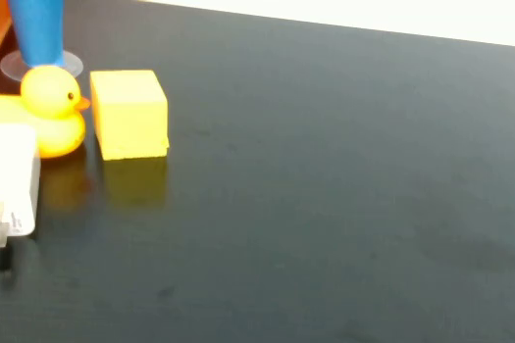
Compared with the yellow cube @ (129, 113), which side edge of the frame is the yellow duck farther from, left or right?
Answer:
Right
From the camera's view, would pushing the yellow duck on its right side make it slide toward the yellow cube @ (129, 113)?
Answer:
No
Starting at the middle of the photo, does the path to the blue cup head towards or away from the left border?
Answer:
Towards
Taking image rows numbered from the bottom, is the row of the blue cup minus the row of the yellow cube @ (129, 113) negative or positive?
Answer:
Positive
